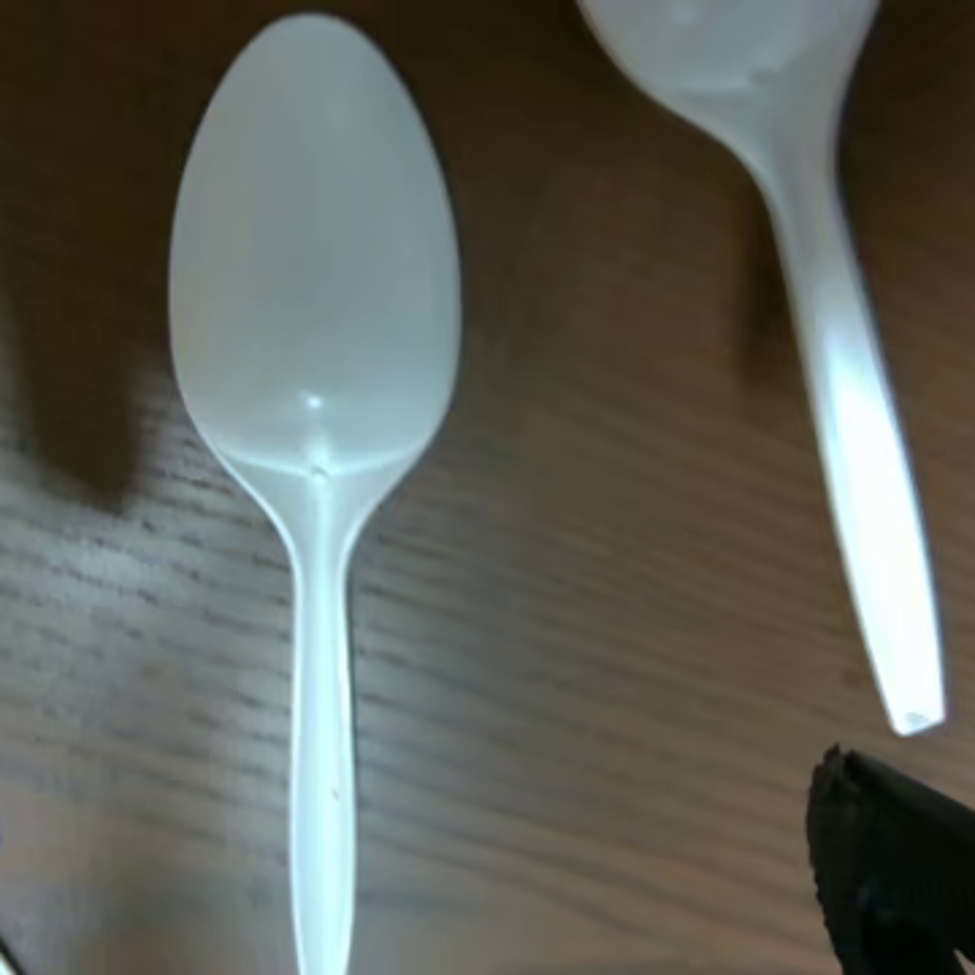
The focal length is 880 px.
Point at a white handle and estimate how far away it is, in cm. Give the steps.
Location: (873, 496)
Opposite edges: (823, 457), (900, 440)
Apparent size = √((900 - 823)² + (457 - 440)²) = 79 px
True size ≈ 1.1 cm
Depth = focal length · true size / apparent size = 880 · 1.1 / 79 = 12.3 cm
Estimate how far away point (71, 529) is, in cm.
12.7
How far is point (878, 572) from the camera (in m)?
0.140
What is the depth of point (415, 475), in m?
0.128
